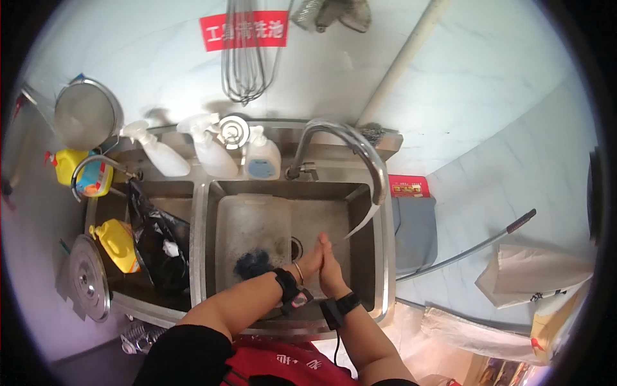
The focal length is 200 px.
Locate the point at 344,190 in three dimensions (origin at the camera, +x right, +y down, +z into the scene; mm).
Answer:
(168, -25, 765)

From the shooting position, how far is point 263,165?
0.475m

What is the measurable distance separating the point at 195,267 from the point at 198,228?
114 millimetres

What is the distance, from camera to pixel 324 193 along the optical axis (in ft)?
2.466

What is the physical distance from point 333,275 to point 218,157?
405mm

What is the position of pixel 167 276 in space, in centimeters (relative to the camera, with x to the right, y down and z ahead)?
(-53.2, 31.7, 60.9)

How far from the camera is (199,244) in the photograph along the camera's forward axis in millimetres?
498

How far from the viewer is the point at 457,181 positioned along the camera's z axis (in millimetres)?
728

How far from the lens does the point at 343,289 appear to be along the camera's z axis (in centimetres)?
39.2

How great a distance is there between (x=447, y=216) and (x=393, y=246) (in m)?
0.503

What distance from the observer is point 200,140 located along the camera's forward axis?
374 millimetres

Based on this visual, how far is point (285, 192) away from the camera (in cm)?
72.0

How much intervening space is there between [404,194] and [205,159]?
0.905 m

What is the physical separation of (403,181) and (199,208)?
0.962 meters

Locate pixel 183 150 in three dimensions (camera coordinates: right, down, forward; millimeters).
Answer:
(-367, -144, 529)

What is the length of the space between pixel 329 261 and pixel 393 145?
1.204ft

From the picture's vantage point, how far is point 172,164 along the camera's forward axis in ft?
1.521

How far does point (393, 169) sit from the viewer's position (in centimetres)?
86.8
